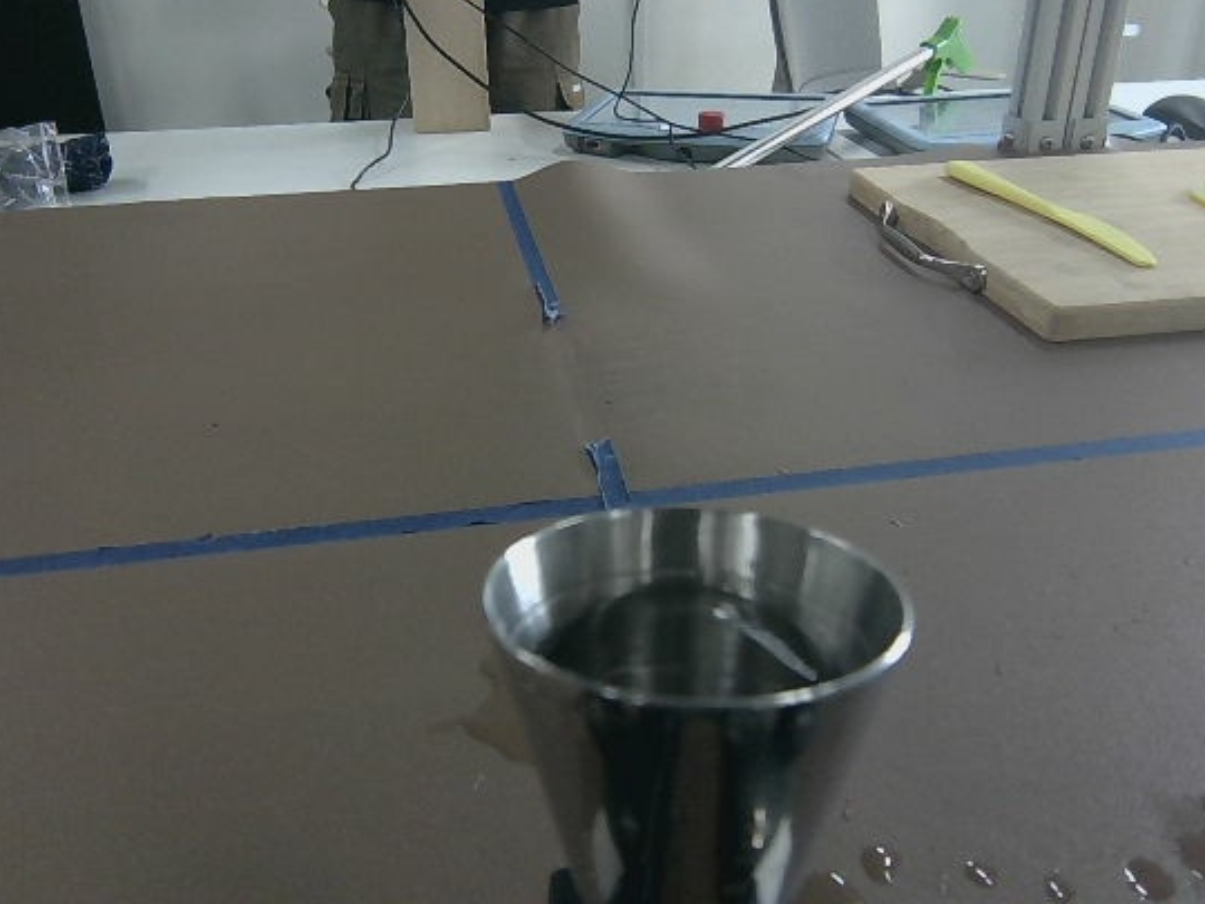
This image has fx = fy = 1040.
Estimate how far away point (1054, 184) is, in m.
0.62
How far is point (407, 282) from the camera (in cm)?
54.0
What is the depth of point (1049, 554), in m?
0.33
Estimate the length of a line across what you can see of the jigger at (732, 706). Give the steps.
True size ≈ 5.6 cm
Edges: (518, 706), (869, 706)
Size in pixels = 869 - 518 = 351 px
